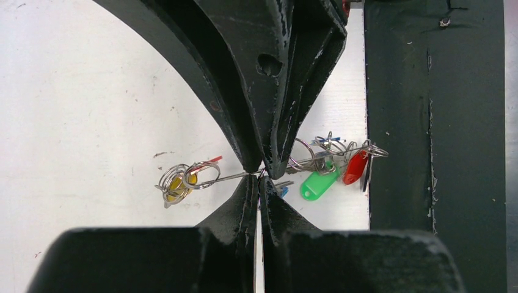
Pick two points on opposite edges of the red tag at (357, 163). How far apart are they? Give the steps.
Physical size ≈ 3.9 cm
Opposite edges: (349, 184), (363, 150)
Size in the image = sqrt((363 - 349)^2 + (184 - 150)^2) = 37 px
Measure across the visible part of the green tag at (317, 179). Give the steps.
Physical size ≈ 2.3 cm
Opposite edges: (311, 174), (327, 189)
Size in the image = sqrt((327 - 311)^2 + (189 - 174)^2) = 22 px
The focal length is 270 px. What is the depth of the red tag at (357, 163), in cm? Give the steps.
Distance = focal length * physical size / size in the image = 270 * 3.9 / 37 = 28.5 cm
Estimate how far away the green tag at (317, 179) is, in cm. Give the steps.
Distance = focal length * physical size / size in the image = 270 * 2.3 / 22 = 28.2 cm
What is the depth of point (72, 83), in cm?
32.3
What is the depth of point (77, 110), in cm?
32.4
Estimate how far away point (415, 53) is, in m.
0.265
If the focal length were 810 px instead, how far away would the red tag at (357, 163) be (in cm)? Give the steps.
Distance = focal length * physical size / size in the image = 810 * 3.9 / 37 = 85.4 cm
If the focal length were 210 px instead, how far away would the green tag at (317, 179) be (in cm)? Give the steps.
Distance = focal length * physical size / size in the image = 210 * 2.3 / 22 = 22.0 cm
